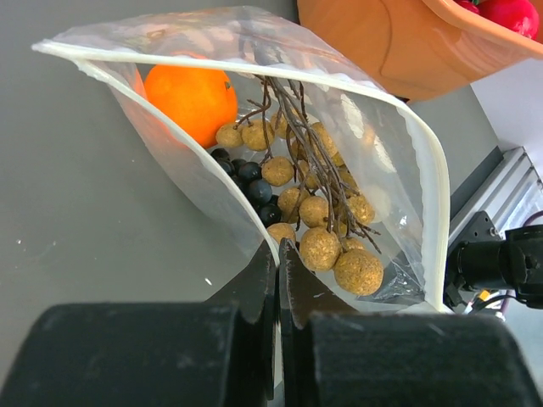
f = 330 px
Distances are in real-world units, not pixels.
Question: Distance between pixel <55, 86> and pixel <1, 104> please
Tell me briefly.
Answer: Around 3.9 cm, point to point.

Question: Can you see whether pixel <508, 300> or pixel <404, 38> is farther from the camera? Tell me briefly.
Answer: Pixel <508, 300> is deeper.

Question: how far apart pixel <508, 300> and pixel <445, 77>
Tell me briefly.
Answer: Around 35.1 cm.

